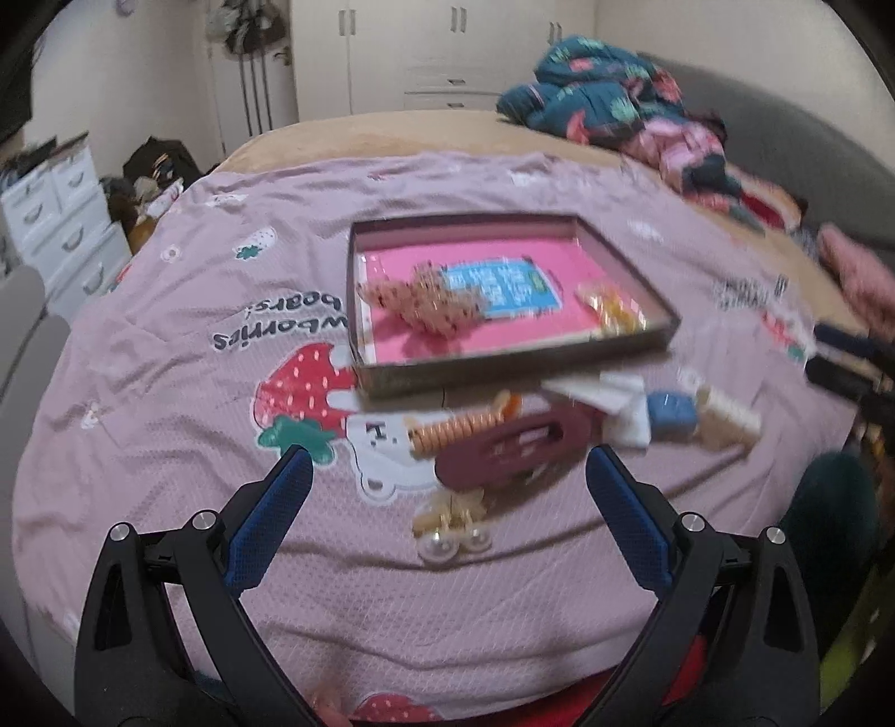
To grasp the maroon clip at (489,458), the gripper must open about three centimetres.
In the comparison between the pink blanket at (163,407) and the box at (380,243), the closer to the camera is the pink blanket.
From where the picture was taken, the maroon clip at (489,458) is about nineteen centimetres away.
